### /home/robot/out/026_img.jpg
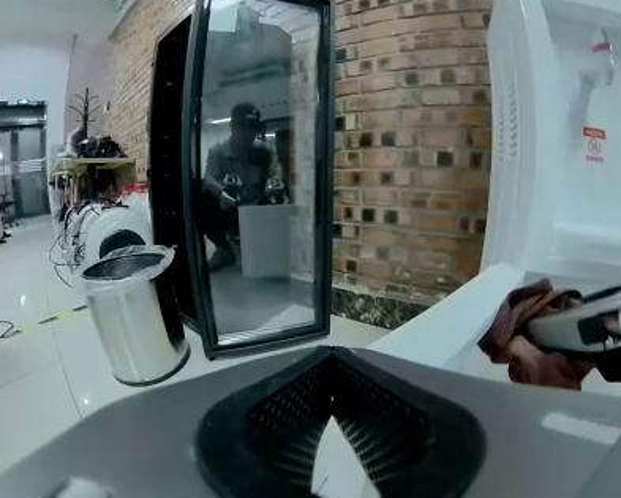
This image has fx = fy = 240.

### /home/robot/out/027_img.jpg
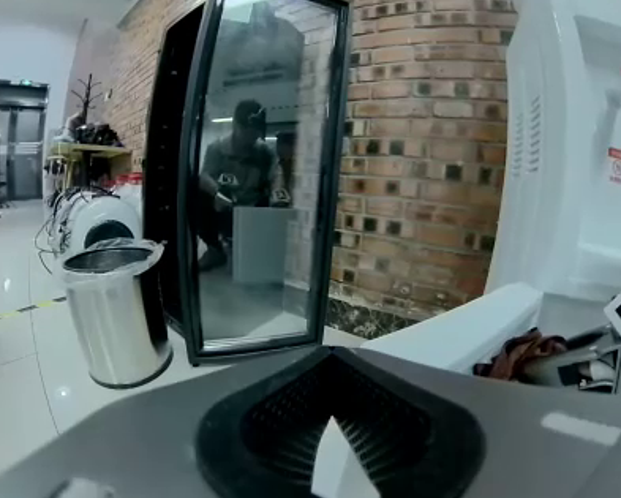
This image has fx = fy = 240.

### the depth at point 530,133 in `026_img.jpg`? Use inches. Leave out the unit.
7.7

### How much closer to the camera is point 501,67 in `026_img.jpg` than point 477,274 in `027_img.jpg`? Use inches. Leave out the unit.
12.0

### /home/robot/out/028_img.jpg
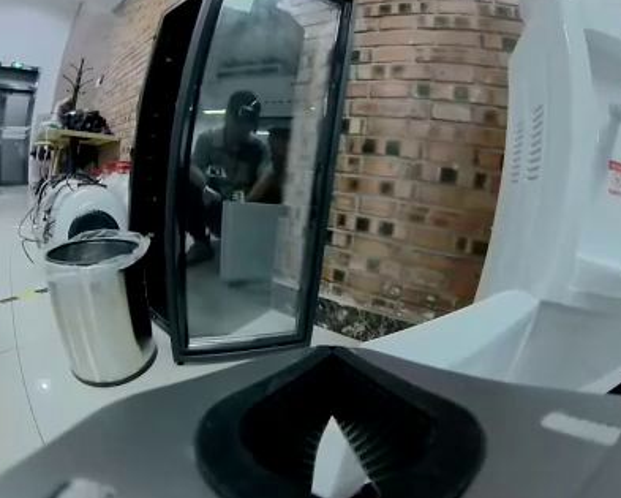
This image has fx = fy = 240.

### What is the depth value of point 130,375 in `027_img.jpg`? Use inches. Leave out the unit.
19.0

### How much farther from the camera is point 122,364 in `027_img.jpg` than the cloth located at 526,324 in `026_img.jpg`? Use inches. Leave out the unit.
12.3

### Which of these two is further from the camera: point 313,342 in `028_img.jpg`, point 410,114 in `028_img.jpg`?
point 313,342 in `028_img.jpg`

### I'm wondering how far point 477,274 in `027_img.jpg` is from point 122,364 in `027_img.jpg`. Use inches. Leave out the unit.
37.2

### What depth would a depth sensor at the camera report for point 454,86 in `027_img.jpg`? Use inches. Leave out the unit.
19.7

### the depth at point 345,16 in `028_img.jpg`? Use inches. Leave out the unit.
18.0

